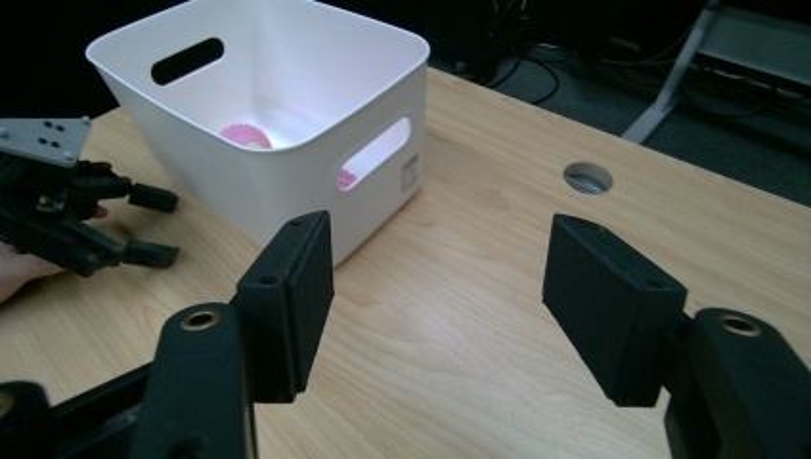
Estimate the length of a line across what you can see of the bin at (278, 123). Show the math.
Real size ≈ 26.8 cm
Edges: (102, 76), (423, 158)
Size in the image = √((423 − 102)² + (158 − 76)²) = 331 px
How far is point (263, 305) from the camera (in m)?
0.07
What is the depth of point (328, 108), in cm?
46.4
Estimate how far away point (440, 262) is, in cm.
36.7
